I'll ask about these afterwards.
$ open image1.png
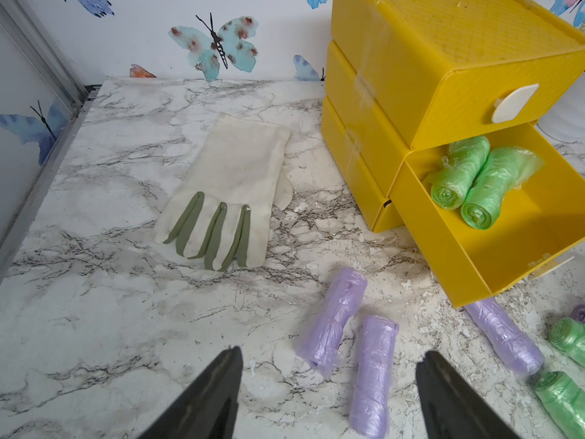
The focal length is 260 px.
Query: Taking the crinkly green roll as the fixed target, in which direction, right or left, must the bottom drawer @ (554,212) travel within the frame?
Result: left
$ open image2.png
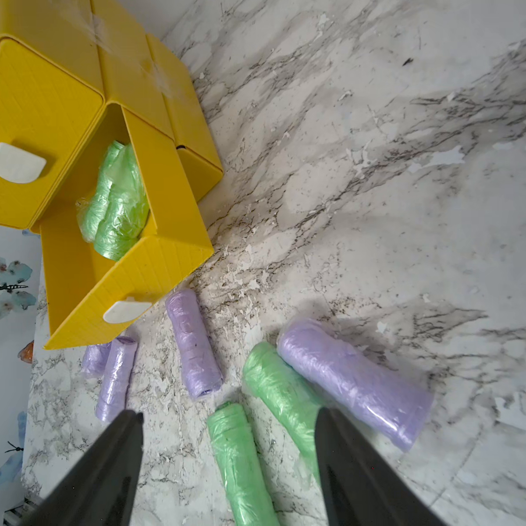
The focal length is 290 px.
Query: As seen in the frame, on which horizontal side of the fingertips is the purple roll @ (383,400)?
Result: right
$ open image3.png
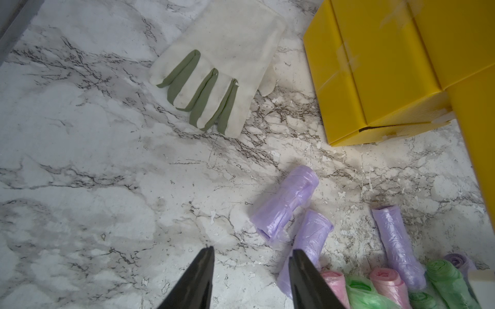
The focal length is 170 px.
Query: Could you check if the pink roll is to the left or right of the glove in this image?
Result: right
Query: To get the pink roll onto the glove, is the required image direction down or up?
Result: up
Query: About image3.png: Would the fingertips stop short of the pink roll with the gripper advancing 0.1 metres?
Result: No
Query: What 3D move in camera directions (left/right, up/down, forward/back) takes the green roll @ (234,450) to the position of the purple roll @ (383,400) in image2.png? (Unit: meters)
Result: right 0.089, then up 0.071, then back 0.070
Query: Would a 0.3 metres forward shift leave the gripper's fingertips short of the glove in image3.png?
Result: No
